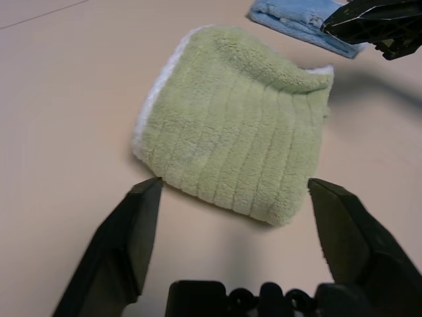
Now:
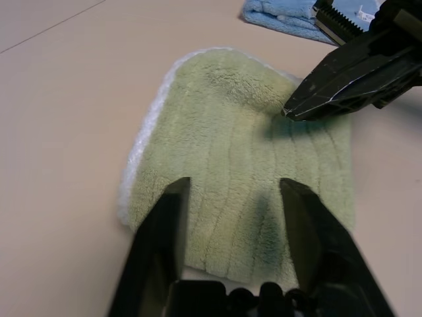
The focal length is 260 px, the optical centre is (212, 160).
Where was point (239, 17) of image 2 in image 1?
[246, 16]
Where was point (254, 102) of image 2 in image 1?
[251, 69]
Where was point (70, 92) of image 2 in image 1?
[94, 55]
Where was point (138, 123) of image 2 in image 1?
[151, 85]
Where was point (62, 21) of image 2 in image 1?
out of view
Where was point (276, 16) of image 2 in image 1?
[279, 19]
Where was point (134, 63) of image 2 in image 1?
[151, 40]
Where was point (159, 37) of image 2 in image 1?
[175, 22]
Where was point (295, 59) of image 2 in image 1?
[291, 55]
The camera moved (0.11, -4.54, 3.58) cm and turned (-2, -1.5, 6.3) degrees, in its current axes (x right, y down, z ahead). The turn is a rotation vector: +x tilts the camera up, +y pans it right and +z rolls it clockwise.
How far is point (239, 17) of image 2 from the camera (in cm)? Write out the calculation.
In image 1: (246, 16)
Lens distortion: small
Without the rotation = (246, 16) rotated by (2, 1.5, -6.3) degrees = (237, 0)
Shift in y = 0 - 17 = -17 px
Pixels from centre = 0 - 160 = -160 px
Depth = (focal length * move down - pixels from centre * move ahead) / shift = (260 * (-4.54) - (-160) * 3.58) / (-17) = (-1180.4 - (-572.8)) / (-17) = -607.6 / (-17) = 35.7 cm
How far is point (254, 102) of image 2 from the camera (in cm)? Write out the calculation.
In image 1: (251, 69)
Lens distortion: small
Without the rotation = (251, 69) rotated by (2, 1.5, -6.3) degrees = (248, 54)
Shift in y = 54 - 102 = -48 px
Pixels from centre = 54 - 160 = -106 px
Depth = (focal length * move down - pixels from centre * move ahead) / shift = (260 * (-4.54) - (-106) * 3.58) / (-48) = (-1180.4 - (-379.48)) / (-48) = -800.92 / (-48) = 16.7 cm
